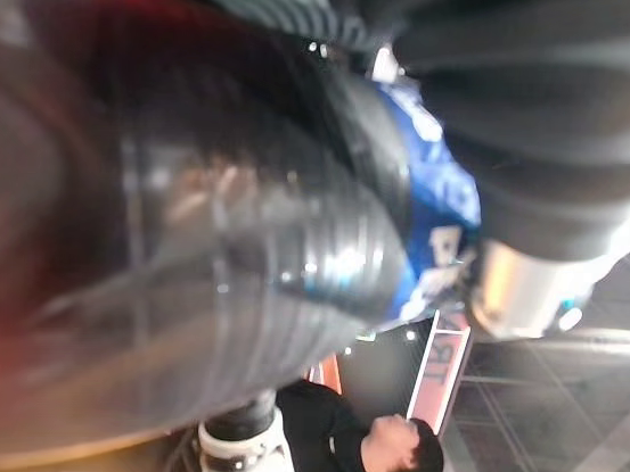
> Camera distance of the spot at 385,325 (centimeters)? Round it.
That's 9 cm.
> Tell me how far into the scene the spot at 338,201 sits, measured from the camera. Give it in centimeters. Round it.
It's 7 cm away.
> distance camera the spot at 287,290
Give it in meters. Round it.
About 0.06 m.
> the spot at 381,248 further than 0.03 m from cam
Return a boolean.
true
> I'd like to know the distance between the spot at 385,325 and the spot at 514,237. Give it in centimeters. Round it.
Approximately 4 cm.
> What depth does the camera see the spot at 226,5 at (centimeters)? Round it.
The camera is 7 cm from the spot at 226,5.
